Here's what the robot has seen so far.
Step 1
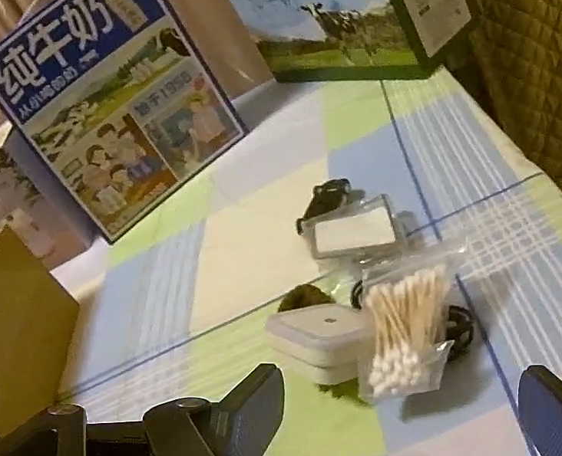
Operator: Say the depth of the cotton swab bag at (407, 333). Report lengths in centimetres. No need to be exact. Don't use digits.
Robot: twenty-nine centimetres
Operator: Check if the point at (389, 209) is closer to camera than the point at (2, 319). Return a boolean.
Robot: true
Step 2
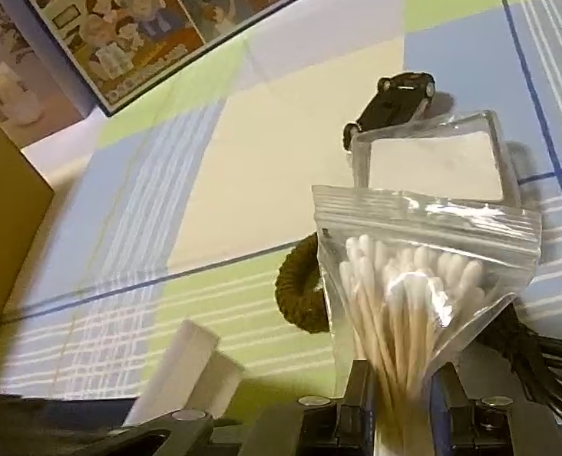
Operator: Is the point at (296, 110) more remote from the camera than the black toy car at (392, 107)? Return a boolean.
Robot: true
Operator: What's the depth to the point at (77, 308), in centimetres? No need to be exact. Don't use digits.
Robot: thirty-five centimetres
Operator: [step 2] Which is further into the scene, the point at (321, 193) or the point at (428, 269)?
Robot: the point at (321, 193)
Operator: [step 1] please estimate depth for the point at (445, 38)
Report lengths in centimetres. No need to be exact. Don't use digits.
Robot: fifty-eight centimetres
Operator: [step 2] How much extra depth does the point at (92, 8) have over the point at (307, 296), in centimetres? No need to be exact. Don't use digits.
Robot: twenty centimetres
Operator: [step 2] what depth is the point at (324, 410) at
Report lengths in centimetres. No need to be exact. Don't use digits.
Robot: ten centimetres
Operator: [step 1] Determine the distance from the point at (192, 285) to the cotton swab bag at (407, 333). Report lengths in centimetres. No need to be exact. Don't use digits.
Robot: twenty-seven centimetres
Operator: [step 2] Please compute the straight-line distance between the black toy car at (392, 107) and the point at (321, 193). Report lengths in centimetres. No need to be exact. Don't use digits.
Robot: fifteen centimetres
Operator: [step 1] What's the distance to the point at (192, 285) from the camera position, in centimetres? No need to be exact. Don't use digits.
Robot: fifty-three centimetres
